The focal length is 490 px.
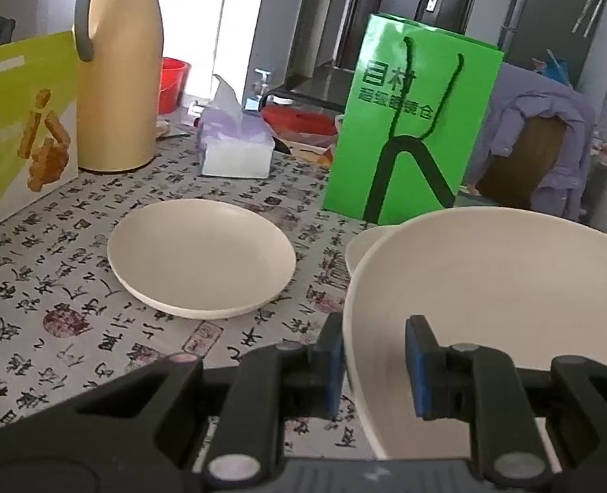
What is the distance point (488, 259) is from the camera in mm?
221

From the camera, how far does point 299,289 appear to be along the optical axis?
1.808 ft

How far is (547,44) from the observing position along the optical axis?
9.147 feet

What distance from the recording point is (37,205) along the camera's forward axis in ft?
1.90

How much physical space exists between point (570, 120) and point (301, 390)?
52.36 inches

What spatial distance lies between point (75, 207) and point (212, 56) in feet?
8.94

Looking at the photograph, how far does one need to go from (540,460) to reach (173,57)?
135.68 inches

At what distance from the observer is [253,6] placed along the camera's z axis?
9.137ft

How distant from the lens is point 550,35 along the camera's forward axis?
9.025 ft

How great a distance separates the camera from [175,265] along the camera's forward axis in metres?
0.54

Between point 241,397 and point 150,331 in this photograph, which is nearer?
point 241,397

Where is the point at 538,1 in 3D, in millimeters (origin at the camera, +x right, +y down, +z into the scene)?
(1524, -1630, 2674)

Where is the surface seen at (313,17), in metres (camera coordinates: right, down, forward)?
(0.044, -2.046, 4.060)

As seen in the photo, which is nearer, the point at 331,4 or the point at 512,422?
the point at 512,422

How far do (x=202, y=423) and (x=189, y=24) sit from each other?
10.877 ft

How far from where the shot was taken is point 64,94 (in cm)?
57.1

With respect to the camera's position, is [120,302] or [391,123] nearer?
[120,302]

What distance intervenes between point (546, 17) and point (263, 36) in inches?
75.81

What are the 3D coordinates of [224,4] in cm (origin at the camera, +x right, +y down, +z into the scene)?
(-54.8, -150.8, 280.6)

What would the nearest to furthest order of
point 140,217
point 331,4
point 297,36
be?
point 140,217 < point 297,36 < point 331,4

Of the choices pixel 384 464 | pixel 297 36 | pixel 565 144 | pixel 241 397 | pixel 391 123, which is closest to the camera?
pixel 384 464

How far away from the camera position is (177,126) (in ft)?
2.85

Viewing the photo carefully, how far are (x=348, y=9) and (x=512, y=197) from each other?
4223mm
